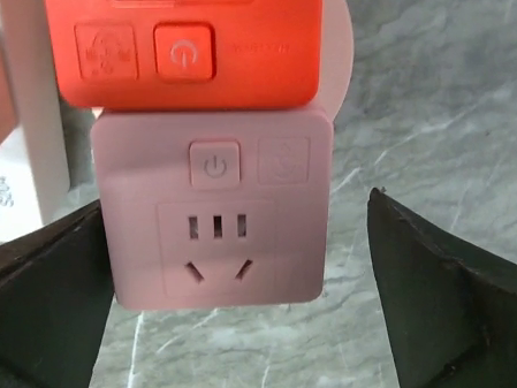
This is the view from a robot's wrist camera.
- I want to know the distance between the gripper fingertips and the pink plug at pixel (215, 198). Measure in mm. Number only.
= 44
